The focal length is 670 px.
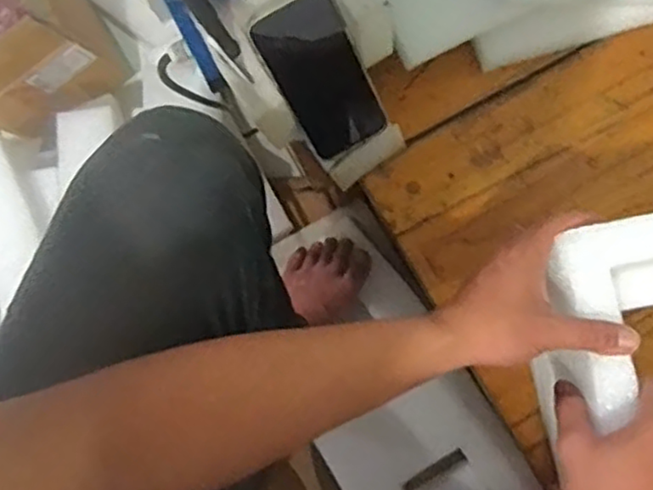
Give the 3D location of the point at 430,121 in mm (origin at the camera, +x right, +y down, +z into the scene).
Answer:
(112, -133, 702)

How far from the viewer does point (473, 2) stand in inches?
24.99

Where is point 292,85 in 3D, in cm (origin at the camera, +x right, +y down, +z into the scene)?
(-4.0, -19.1, 77.9)

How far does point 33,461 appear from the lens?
0.33 m

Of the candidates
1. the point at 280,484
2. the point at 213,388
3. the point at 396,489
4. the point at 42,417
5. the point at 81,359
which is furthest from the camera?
the point at 280,484

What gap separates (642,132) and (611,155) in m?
0.04

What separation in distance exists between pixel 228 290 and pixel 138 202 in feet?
0.27

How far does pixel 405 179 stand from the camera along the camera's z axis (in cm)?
69.0

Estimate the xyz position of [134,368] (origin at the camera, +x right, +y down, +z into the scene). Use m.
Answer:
(-0.110, 0.070, 0.396)

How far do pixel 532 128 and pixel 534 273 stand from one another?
266 millimetres

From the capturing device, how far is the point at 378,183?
690 mm

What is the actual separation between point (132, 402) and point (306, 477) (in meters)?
0.63

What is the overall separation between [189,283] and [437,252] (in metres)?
0.31

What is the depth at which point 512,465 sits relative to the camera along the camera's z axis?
82.2 cm

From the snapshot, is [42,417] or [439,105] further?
[439,105]

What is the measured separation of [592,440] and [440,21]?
0.40 metres

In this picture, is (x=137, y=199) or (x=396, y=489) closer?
(x=137, y=199)

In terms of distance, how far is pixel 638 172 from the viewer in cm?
67.4

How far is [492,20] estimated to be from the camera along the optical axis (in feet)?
2.13

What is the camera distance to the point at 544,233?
49.1cm

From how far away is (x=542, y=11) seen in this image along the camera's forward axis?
649 mm

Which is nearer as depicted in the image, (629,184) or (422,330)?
(422,330)

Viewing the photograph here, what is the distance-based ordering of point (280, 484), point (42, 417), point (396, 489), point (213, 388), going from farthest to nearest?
1. point (280, 484)
2. point (396, 489)
3. point (213, 388)
4. point (42, 417)
